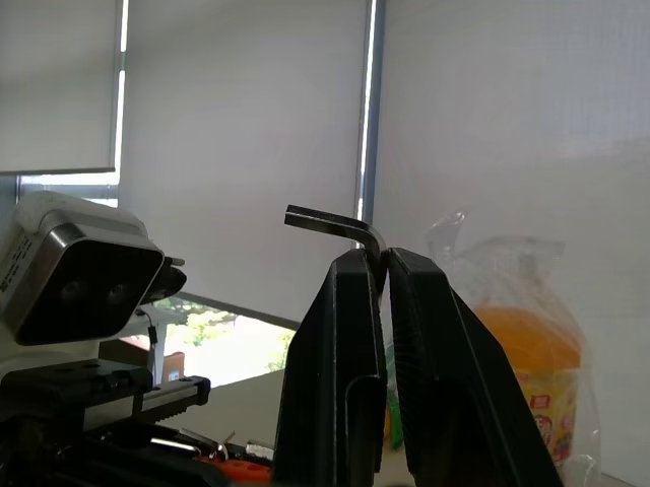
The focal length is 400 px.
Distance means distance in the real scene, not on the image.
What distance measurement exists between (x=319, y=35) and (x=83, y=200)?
2.677 feet

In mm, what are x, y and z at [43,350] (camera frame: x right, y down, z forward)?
(-92, 35, 130)

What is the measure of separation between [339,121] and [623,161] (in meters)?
0.48

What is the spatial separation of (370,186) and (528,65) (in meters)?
0.32

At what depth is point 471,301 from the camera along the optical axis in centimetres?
46.2

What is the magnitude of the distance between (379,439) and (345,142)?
0.78 metres

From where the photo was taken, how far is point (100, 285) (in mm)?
127

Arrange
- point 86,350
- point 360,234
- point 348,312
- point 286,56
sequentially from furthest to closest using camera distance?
point 286,56, point 86,350, point 360,234, point 348,312

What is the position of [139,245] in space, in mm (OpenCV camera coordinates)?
(-61, 1, 132)

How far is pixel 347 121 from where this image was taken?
0.80 meters

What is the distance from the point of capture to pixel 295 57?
86.4 cm

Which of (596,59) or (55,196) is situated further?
(596,59)

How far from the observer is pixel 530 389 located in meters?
0.38

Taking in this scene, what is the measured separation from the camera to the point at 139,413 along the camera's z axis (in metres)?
0.14

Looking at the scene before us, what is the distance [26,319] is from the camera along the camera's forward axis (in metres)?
0.11

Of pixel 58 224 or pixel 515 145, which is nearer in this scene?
pixel 58 224

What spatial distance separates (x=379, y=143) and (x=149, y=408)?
26.67 inches

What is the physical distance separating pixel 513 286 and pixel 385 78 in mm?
467

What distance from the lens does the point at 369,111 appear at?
30.26 inches

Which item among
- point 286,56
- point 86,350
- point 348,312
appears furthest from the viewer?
point 286,56

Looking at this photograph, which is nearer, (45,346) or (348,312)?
(348,312)

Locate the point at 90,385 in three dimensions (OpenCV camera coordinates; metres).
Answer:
(-0.075, 0.046, 0.129)

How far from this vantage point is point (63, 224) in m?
0.12
